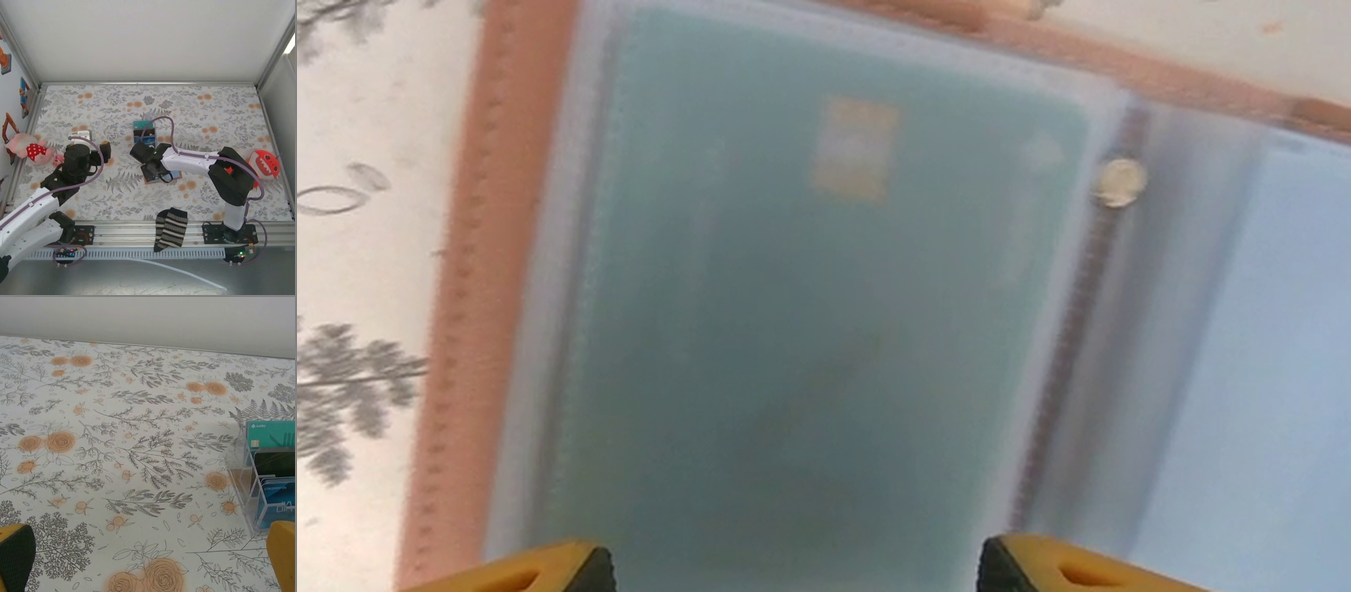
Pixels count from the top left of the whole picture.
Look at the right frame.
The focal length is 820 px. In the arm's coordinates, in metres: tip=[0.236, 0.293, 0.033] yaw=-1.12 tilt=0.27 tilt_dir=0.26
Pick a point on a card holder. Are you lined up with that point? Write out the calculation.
Card holder: pixel (454, 304)
Where the gripper would land: (792, 519)
Gap right in the picture ≈ -0.042 m
Gap up in the picture ≈ 0.029 m
Picture right, in the arm's axes = (cos(yaw), sin(yaw)) = (cos(-1.12), sin(-1.12)) = (0.436, -0.900)
Picture up, in the arm's axes = (-sin(yaw), cos(yaw)) = (0.900, 0.436)
Move = gap right × picture right + gap up × picture up = -0.042 × (0.436, -0.900) + 0.029 × (0.900, 0.436) = (0.008, 0.050) m
Target = tip + move = (0.236, 0.293) + (0.008, 0.050) = (0.244, 0.343) m
Distance to move = √(0.008² + 0.050²) = 0.051 m
Lined up (within 0.02 m)? 0.051 ≥ 0.02, so no
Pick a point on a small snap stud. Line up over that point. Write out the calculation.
Small snap stud: pixel (1124, 178)
Where the gripper would land: (792, 519)
Gap right in the picture ≈ 0.045 m
Gap up in the picture ≈ 0.044 m
Picture right, in the arm's axes = (cos(yaw), sin(yaw)) = (cos(-1.12), sin(-1.12)) = (0.436, -0.900)
Picture up, in the arm's axes = (-sin(yaw), cos(yaw)) = (0.900, 0.436)
Move = gap right × picture right + gap up × picture up = 0.045 × (0.436, -0.900) + 0.044 × (0.900, 0.436) = (0.059, -0.021) m
Target = tip + move = (0.236, 0.293) + (0.059, -0.021) = (0.295, 0.272) m
Distance to move = √(0.059² + (-0.021)²) = 0.063 m
Lined up before the move (within 0.02 m)? 0.063 ≥ 0.02, so no
